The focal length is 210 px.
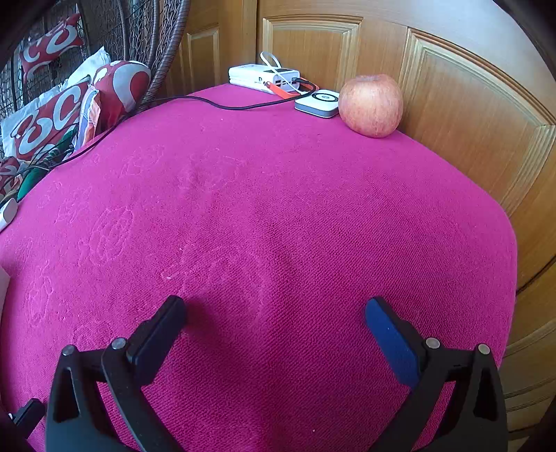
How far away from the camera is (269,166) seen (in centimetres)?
18.6

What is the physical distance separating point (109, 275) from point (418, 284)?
0.710 feet

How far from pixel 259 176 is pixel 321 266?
0.09m

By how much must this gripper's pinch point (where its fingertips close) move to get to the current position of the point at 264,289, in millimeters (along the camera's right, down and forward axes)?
(-8, -5, -10)

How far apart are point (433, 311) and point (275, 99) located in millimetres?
348

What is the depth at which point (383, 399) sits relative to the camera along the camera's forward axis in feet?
0.26

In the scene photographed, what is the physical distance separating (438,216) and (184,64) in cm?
82.4

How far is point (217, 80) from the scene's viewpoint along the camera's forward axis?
47.7 cm

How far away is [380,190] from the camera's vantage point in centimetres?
16.8

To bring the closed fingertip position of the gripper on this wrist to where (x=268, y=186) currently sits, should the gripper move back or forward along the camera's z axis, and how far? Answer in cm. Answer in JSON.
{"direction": "forward", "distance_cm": 4.0}

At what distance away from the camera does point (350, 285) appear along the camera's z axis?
120mm

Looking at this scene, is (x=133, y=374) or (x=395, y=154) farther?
(x=395, y=154)

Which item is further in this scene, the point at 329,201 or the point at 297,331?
the point at 329,201

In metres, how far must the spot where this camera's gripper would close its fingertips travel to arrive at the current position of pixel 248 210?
0.06

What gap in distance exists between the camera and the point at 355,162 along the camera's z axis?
19.2 cm

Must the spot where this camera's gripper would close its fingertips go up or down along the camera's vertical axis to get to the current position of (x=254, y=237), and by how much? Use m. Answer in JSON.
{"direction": "up", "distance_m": 0.035}

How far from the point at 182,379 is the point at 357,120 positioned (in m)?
0.28

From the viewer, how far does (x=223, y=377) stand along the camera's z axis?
0.09 metres

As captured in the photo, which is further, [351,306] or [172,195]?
[172,195]

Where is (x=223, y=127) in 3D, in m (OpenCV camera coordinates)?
(-0.064, -0.133, 0.237)

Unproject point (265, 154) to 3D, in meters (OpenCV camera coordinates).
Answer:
(-0.010, -0.077, 0.197)

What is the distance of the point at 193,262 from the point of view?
129 millimetres

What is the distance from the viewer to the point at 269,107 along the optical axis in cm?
27.5

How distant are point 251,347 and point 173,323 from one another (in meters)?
0.04

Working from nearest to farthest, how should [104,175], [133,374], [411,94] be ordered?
[133,374]
[104,175]
[411,94]

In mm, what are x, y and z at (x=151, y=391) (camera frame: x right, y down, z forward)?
(-68, 85, 78)

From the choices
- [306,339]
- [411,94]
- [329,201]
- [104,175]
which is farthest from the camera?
[411,94]
